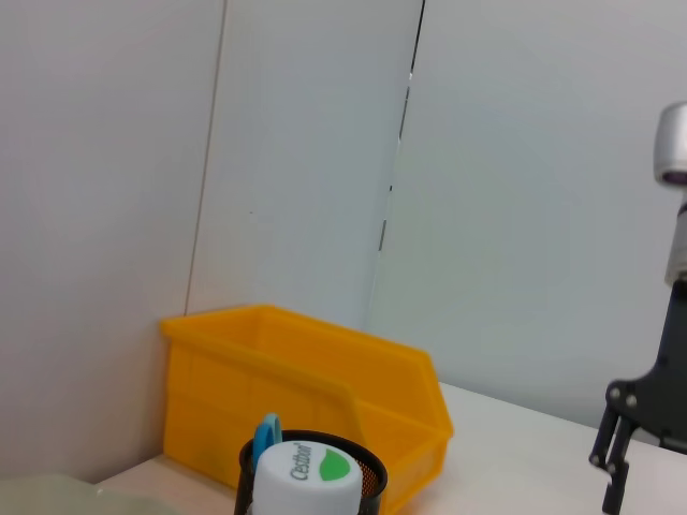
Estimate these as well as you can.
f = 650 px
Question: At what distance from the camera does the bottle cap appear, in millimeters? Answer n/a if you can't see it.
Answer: 184

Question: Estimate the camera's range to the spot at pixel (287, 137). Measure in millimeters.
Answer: 657

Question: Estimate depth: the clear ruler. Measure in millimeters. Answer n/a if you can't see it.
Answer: n/a

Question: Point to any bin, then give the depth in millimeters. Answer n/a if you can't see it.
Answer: (310, 376), 462 millimeters

